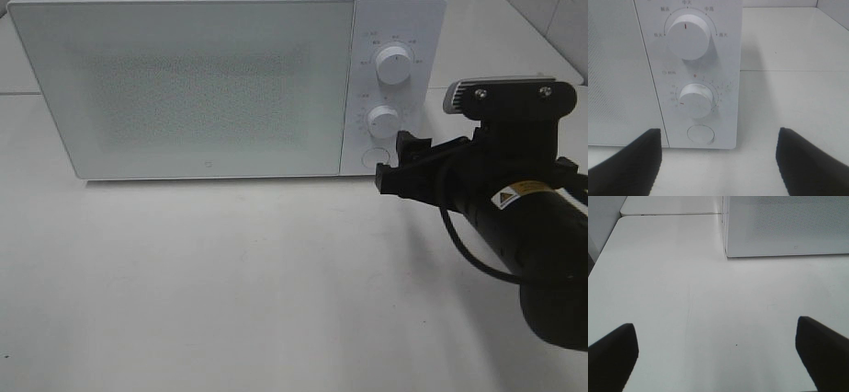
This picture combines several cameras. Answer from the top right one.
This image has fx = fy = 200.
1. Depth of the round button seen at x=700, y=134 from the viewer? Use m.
about 0.265 meters
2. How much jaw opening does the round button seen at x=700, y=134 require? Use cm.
about 3.5 centimeters
